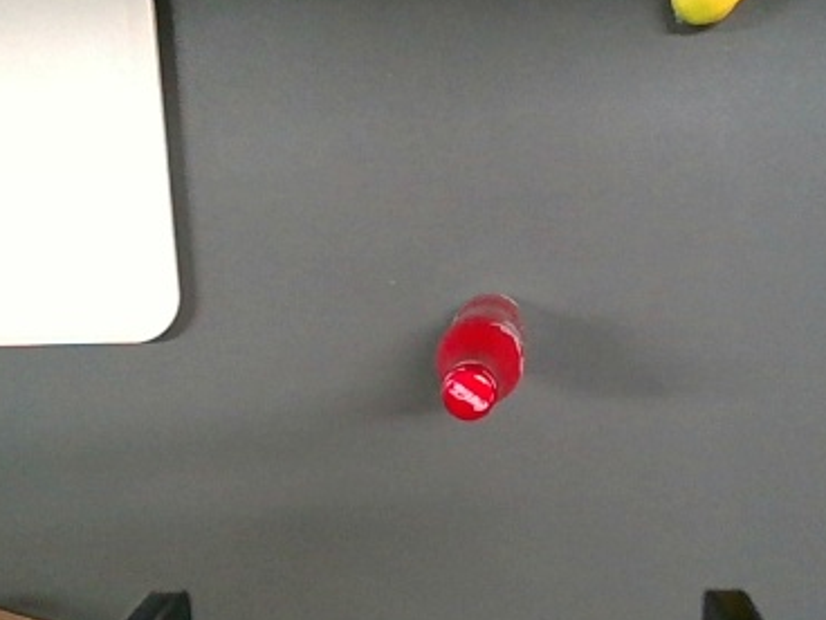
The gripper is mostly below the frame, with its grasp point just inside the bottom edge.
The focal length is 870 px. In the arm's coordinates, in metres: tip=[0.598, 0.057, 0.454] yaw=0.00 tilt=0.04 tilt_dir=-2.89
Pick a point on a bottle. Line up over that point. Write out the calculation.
Bottle: at (483, 356)
Going straight down, the gripper lands at: (507, 293)
Gap right in the picture ≈ -0.009 m
Gap up in the picture ≈ -0.015 m
Picture right, in the arm's axes = (cos(yaw), sin(yaw)) = (cos(0.00), sin(0.00)) = (1.000, 0.000)
Picture up, in the arm's axes = (-sin(yaw), cos(yaw)) = (0.000, 1.000)
Move = gap right × picture right + gap up × picture up = -0.009 × (1.000, 0.000) + (-0.015) × (0.000, 1.000) = (-0.009, -0.015) m
Target = tip + move = (0.598, 0.057) + (-0.009, -0.015) = (0.589, 0.042) m
Length of the move = √((-0.009)² + (-0.015)²) = 0.017 m
Lined up before moving (within 0.02 m)? 0.017 < 0.02, so yes
